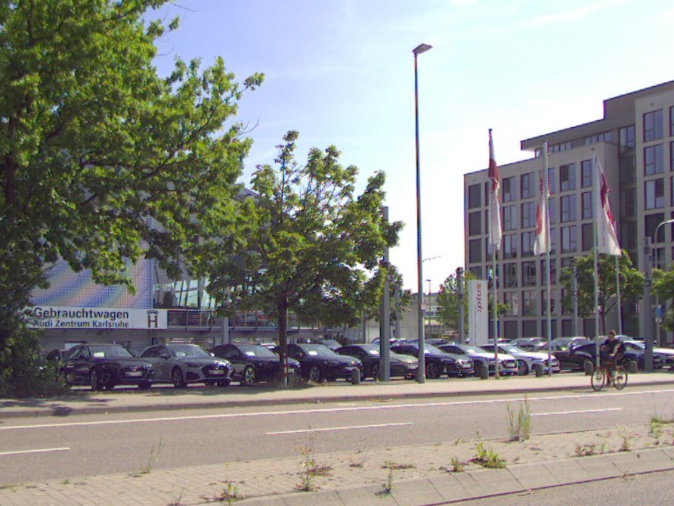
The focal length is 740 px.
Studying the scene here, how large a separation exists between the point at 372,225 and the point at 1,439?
560 inches

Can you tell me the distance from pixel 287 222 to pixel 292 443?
15.0 metres

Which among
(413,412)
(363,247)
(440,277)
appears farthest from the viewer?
(440,277)

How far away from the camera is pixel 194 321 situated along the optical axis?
39873 mm

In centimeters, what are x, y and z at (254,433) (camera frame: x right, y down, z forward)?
(-109, 229, 966)

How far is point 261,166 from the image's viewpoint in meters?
21.5

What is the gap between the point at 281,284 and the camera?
22962mm

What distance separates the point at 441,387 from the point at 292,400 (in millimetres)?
6298

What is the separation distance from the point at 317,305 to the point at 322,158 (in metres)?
4.63

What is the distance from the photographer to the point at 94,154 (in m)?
19.1

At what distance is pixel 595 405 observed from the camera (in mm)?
15091

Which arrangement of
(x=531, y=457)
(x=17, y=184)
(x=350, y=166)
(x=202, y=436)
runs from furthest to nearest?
(x=350, y=166)
(x=17, y=184)
(x=202, y=436)
(x=531, y=457)

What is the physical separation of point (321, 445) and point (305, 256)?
14201 millimetres

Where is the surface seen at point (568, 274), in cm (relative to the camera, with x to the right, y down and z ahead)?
(1504, 147, 5295)

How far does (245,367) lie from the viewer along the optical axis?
24397 millimetres

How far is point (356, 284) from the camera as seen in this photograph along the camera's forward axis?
2205cm

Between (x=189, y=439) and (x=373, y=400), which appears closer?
(x=189, y=439)

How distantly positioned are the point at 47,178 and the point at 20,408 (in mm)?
4873

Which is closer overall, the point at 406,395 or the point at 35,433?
the point at 35,433

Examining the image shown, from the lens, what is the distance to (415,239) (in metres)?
24.2

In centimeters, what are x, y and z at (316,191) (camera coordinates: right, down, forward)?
(-68, -172, 2228)

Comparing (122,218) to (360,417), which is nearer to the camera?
(360,417)

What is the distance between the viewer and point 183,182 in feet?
58.4
